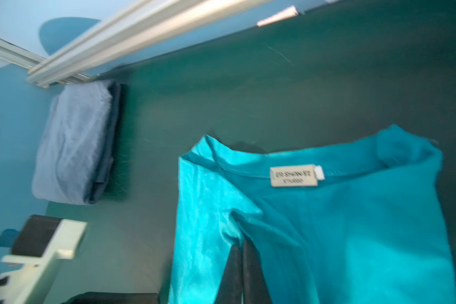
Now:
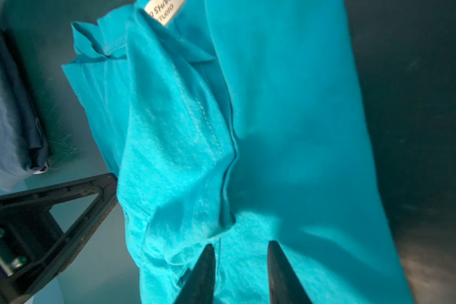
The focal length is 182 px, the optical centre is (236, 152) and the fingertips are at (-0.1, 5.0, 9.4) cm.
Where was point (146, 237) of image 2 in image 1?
out of view
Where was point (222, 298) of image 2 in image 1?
out of view
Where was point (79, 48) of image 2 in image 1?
[200, 151]
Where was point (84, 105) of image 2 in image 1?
[182, 192]
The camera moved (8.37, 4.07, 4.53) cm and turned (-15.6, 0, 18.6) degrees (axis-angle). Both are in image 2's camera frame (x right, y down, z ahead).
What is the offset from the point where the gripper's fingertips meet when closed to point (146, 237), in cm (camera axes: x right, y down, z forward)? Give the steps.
Same point in image 1: out of view, so can't triangulate
Estimated depth ≈ 12.6 cm
Right of the camera ≈ -6.2 cm
Down from the camera ≈ 5.5 cm
From the fingertips = (right, down, depth) - fingertips = (-6.2, 5.5, 12.6) - (-0.1, 5.0, 9.4) = (-6.1, 0.5, 3.2) cm
Would the fingertips close on that exact spot? no
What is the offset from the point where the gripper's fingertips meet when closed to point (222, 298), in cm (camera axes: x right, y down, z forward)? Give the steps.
Same point in image 1: out of view, so can't triangulate
Estimated depth ≈ 12.1 cm
Right of the camera ≈ -1.0 cm
Down from the camera ≈ 9.1 cm
From the fingertips = (right, down, depth) - fingertips = (-1.0, 9.1, 12.1) - (-0.1, 5.0, 9.4) = (-0.9, 4.1, 2.7) cm
Would the fingertips close on that exact spot? no
